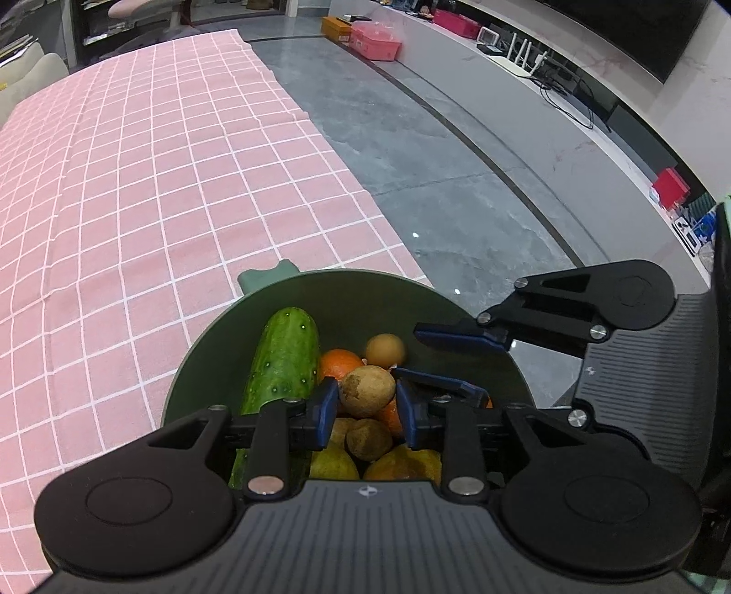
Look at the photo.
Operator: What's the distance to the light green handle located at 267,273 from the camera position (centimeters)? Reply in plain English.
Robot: Looking through the camera, the light green handle located at 267,273 is about 18.0cm away.
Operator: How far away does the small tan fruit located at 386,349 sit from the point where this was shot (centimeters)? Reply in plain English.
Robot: Seen from the camera, the small tan fruit located at 386,349 lies at a depth of 21.5cm.
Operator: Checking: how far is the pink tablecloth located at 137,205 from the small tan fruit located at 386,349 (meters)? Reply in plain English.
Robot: From the pink tablecloth located at 137,205 to the small tan fruit located at 386,349 it is 0.287m.
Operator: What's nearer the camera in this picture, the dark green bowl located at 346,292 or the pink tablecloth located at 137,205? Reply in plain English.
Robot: In the comparison between the dark green bowl located at 346,292 and the pink tablecloth located at 137,205, the closer to the camera is the dark green bowl.
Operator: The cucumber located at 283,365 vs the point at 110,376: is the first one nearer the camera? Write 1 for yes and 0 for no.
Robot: 1
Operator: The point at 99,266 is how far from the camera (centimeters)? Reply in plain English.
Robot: The camera is separated from the point at 99,266 by 24.0cm.
